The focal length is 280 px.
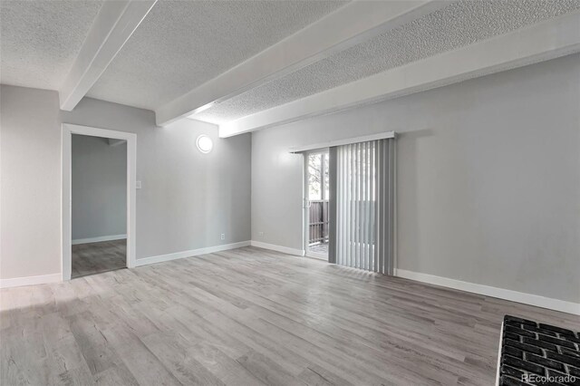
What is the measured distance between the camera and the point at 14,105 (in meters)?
3.77

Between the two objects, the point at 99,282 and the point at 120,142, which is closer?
the point at 99,282

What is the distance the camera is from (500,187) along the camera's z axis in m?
3.35

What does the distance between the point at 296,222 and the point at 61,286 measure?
386 centimetres

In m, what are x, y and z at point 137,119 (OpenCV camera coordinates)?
(-2.68, -1.30, 4.87)

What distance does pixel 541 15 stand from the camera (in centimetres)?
236

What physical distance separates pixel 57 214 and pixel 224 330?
336 centimetres

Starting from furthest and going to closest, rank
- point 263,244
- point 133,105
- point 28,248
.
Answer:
point 263,244 > point 133,105 > point 28,248

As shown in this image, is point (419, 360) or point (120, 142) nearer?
point (419, 360)

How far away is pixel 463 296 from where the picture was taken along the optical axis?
3.39 m

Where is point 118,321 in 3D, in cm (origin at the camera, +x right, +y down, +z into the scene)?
(-172, 128, 277)

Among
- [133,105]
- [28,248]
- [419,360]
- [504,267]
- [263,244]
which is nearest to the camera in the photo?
[419,360]

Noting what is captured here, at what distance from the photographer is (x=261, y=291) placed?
11.9 ft

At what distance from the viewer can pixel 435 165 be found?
388 cm

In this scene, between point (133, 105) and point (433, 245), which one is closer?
point (433, 245)

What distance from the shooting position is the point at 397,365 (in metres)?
2.06

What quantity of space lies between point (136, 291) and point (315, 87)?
12.0ft

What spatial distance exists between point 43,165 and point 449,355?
540 cm

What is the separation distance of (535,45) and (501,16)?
19.0 inches

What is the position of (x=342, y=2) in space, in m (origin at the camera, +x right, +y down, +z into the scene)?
(0.42, -1.53, 2.22)

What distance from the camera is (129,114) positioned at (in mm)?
4773

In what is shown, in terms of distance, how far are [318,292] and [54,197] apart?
4058mm

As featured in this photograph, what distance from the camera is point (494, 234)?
339cm
